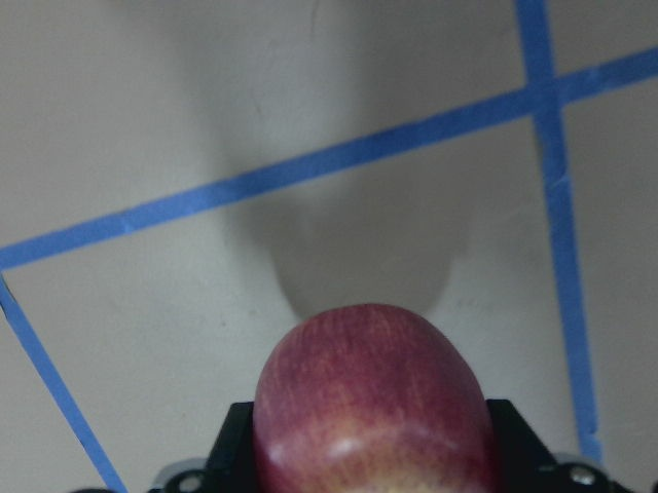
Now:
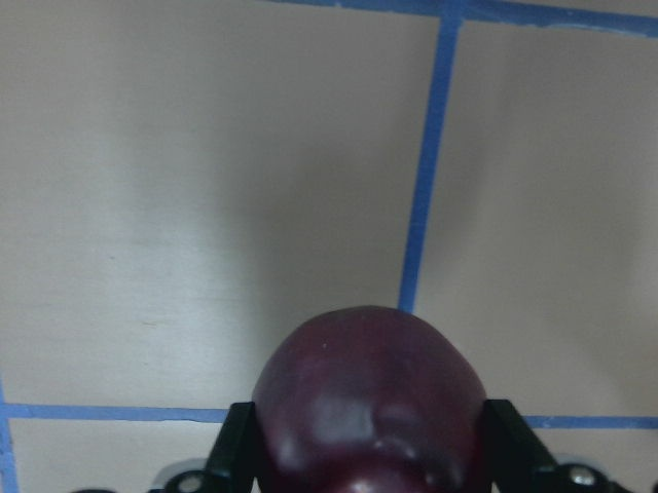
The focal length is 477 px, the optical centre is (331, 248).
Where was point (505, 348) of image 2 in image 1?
out of view
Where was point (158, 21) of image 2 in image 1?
out of view
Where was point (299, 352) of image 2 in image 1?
moved
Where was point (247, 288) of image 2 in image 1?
out of view
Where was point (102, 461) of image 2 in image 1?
out of view
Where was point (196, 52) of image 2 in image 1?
out of view
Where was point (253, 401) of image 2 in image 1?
on the gripper
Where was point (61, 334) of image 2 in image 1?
out of view
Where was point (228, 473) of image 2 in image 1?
on the gripper
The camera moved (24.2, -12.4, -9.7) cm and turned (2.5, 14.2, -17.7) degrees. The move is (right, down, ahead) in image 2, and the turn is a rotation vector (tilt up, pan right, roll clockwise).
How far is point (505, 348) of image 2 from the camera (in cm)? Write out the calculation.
In image 1: out of view, so can't triangulate
Estimated depth ≈ 29.2 cm
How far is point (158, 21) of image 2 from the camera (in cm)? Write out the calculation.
In image 1: out of view, so can't triangulate
Estimated depth ≈ 22.3 cm
